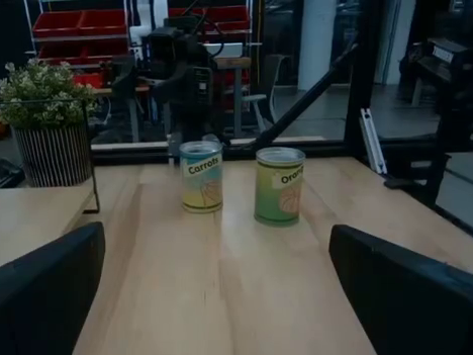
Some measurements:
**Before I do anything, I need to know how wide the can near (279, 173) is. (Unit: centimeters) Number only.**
6.1

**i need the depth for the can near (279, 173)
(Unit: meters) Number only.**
0.442

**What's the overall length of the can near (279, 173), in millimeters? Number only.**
111

